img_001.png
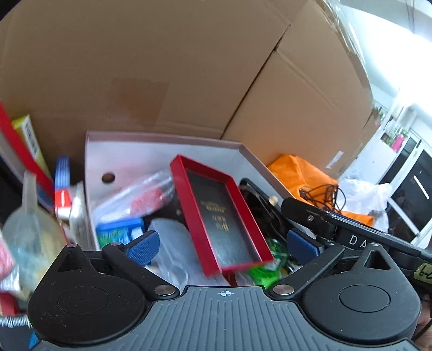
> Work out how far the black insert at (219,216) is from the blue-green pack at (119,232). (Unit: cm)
11.4 cm
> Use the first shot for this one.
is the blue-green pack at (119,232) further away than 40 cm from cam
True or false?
false
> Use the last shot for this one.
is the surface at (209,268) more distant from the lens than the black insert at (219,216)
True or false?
false
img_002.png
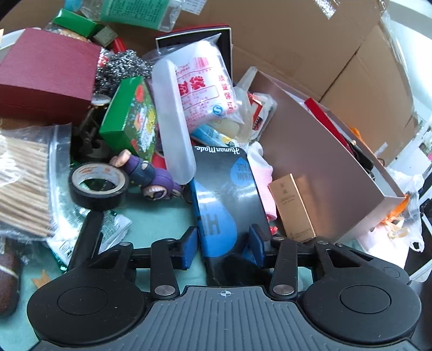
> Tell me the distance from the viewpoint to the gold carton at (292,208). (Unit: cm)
22.2 cm
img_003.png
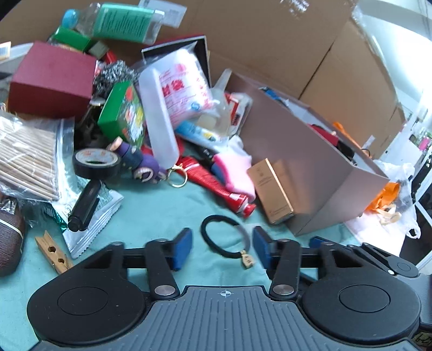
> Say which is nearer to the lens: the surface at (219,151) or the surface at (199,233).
the surface at (199,233)
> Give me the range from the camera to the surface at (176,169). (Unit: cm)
22.3 cm
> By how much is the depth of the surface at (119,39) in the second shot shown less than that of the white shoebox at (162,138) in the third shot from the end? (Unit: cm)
9.1 cm
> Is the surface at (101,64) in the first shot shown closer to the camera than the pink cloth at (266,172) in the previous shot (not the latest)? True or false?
true
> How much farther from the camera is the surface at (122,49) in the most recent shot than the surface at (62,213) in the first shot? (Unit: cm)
8.5 cm
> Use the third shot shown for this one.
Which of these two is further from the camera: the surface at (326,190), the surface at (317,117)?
the surface at (317,117)
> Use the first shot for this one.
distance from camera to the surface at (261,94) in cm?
30.9 cm
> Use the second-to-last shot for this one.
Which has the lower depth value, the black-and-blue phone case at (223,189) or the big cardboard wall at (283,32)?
the black-and-blue phone case
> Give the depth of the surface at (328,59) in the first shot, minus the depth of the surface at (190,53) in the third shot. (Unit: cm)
8.1 cm
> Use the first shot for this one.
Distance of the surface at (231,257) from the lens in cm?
19.2 cm
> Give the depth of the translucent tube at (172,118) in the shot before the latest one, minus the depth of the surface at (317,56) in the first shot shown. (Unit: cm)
-11.7 cm
